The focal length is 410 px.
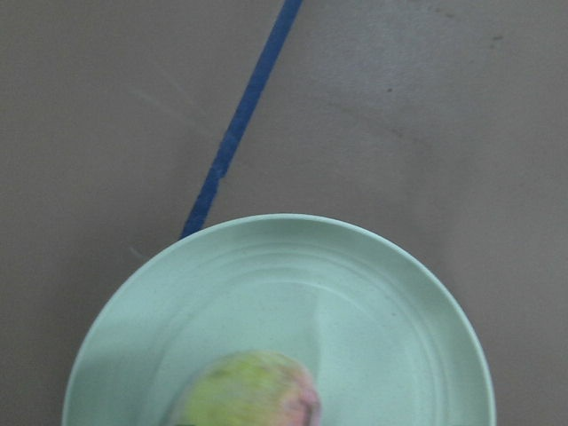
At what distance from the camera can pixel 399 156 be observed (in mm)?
251

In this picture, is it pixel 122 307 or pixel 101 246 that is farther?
pixel 101 246

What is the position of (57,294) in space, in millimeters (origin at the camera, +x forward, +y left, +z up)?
(243, 135, -49)

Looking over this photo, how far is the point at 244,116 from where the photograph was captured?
0.249m

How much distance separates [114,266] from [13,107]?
113 mm

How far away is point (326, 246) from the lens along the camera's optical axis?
0.232m

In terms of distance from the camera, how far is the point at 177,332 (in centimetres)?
23.3

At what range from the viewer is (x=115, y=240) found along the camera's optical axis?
0.244 m

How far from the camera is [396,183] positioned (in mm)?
251

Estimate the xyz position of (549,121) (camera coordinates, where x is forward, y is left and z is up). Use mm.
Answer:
(256, -166, 57)

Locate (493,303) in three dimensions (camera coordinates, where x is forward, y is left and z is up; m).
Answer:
(0.251, -0.127, -0.056)

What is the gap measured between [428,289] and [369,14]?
170 millimetres

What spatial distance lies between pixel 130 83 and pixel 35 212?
9.5 cm

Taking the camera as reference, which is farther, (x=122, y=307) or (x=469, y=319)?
(x=469, y=319)

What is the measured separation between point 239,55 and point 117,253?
140mm

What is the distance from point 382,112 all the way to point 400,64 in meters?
0.032

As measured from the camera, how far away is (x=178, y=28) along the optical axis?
25.0cm

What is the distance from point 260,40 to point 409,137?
109 mm

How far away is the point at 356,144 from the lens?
251 millimetres

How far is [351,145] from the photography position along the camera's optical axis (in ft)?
0.822
